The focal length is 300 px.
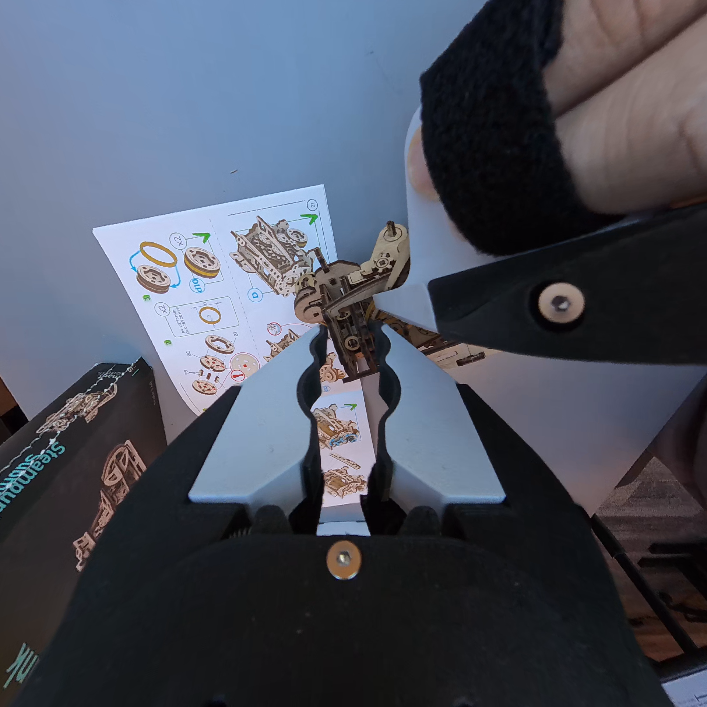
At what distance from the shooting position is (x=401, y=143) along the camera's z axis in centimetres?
16.5

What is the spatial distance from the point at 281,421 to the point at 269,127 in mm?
160

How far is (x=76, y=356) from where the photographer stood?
219mm

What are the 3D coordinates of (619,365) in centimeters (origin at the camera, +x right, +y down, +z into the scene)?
(22.6, 1.0, 25.1)

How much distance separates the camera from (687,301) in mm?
29

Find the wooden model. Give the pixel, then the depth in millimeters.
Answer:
(344, 298), 147 millimeters

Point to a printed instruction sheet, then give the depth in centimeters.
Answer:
(214, 291), 20.0 centimeters

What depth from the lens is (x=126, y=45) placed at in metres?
0.14

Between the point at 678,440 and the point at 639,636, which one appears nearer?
the point at 678,440

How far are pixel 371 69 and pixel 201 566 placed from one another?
0.21 m

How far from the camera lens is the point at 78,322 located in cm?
20.6

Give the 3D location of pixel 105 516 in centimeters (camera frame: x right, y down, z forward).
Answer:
(-15.5, 10.2, 18.5)

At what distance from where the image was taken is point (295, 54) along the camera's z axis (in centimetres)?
14.4

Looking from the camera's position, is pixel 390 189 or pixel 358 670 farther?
pixel 390 189

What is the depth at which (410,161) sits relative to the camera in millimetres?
78

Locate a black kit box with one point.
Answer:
(76, 440)

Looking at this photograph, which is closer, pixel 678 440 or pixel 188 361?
pixel 188 361

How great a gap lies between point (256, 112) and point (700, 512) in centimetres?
265.8

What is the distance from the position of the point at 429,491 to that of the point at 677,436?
380 mm

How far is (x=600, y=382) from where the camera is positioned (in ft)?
0.85
